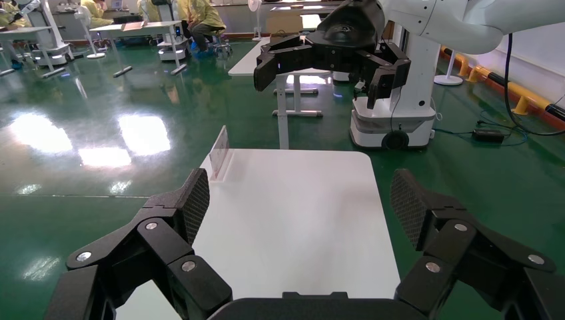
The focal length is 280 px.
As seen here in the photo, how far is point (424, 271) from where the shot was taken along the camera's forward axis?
0.270ft

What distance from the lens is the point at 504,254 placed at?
95 millimetres

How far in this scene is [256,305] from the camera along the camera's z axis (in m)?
0.070

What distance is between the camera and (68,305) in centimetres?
7.5

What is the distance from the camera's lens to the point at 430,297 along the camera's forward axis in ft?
0.243

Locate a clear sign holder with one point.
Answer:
(218,153)

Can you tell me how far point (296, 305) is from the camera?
2.76 inches

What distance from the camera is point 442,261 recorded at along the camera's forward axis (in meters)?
0.086

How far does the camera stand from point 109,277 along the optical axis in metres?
0.095
